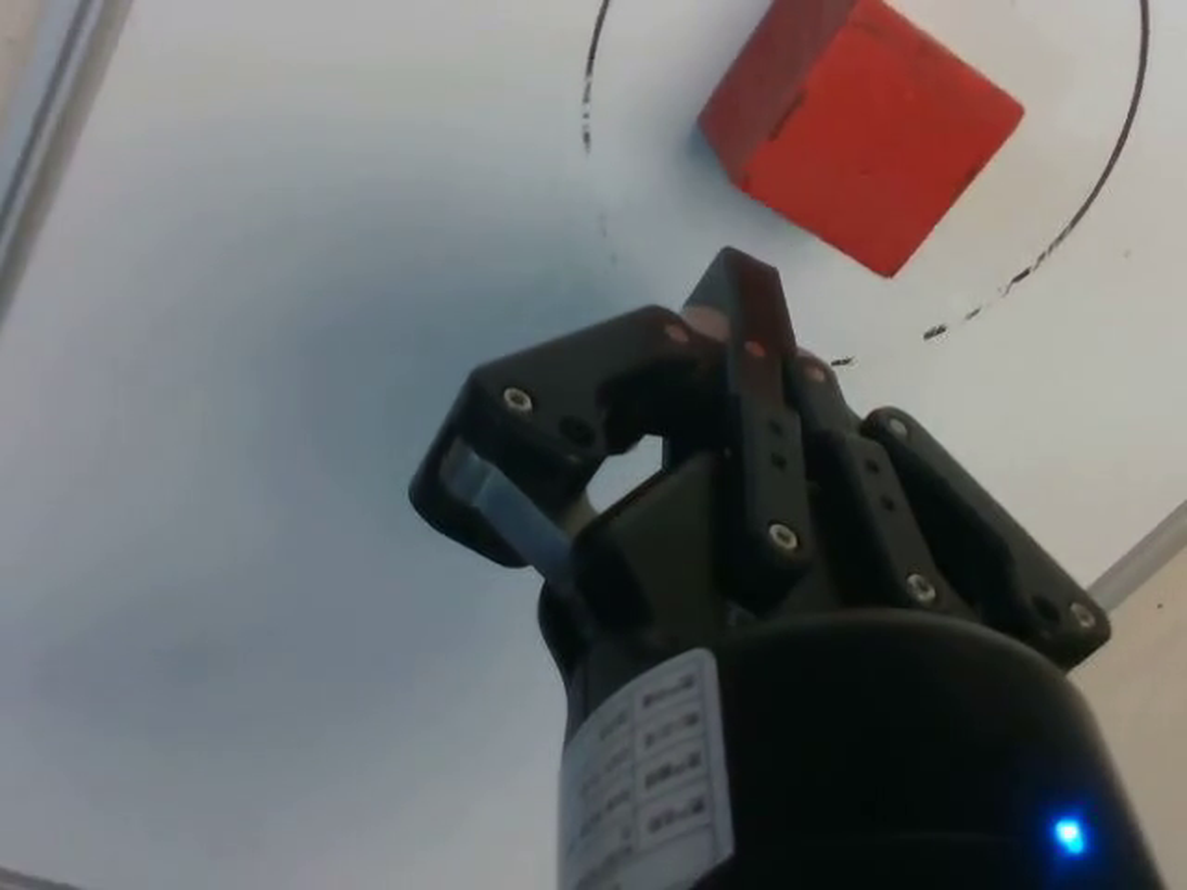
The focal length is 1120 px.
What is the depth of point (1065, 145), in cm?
32.3
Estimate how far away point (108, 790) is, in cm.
43.8
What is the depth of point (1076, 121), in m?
0.319
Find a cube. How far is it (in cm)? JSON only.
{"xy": [863, 127], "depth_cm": 25.9}
